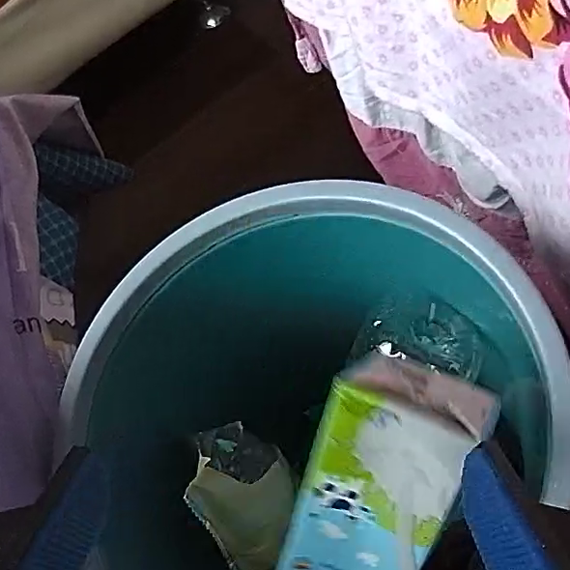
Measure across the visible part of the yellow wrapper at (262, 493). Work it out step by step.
True size ~ 5.2 cm
Endpoints: (209, 531), (293, 472)
Size in pixels = sqrt((293 - 209)**2 + (531 - 472)**2) = 103 px
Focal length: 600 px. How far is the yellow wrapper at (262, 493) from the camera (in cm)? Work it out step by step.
Depth = focal length * true size / size in pixels = 600 * 5.2 / 103 = 30.3 cm
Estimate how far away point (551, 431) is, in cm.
19.7
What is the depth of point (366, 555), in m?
0.23
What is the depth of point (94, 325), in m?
0.29
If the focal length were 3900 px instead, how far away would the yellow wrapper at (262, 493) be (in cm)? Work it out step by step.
Depth = focal length * true size / size in pixels = 3900 * 5.2 / 103 = 196.9 cm
